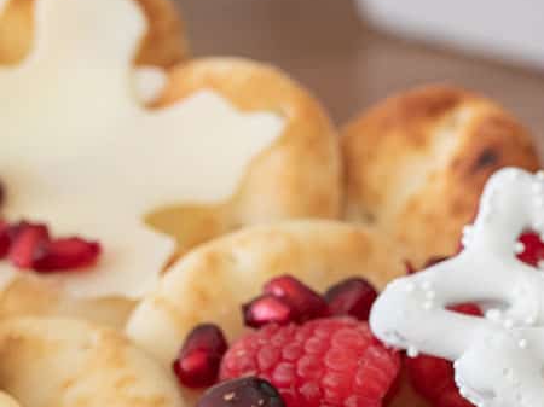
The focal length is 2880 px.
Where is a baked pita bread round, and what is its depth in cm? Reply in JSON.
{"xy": [248, 271], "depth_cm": 43.3}
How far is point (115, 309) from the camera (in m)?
0.448
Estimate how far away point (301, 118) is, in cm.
46.8
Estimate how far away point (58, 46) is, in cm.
48.4
